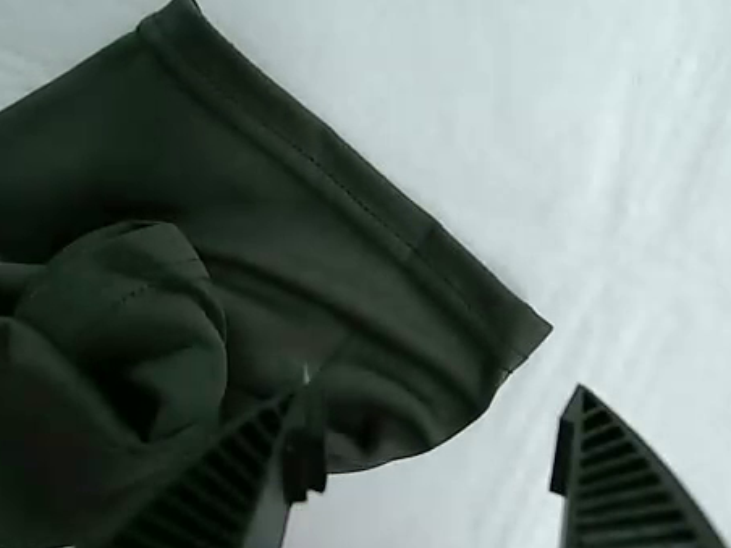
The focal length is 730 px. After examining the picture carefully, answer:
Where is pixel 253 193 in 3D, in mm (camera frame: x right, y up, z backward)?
(-33, 24, -215)

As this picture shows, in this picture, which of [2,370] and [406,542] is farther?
[406,542]

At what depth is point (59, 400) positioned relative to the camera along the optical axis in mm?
195

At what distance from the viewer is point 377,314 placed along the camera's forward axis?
21.9cm

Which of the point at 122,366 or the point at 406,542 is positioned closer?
the point at 122,366

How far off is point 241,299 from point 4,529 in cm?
9.7

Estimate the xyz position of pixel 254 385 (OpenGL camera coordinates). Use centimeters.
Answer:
(-3.4, -3.4, -22.1)

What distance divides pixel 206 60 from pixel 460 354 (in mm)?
110

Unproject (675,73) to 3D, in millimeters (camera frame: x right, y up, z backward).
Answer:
(89, 57, -214)

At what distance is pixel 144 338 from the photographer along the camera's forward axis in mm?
200

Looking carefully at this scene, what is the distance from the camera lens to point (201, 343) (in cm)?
20.0

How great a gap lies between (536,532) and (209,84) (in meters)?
0.173

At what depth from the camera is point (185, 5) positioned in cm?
19.8

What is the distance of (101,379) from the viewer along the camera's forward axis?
202mm

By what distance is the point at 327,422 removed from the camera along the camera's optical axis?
0.737ft

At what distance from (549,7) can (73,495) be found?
0.194 m

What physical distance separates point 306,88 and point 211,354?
84 mm

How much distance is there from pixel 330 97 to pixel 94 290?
0.289ft

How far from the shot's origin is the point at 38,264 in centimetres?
21.4

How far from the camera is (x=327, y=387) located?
22.2 cm
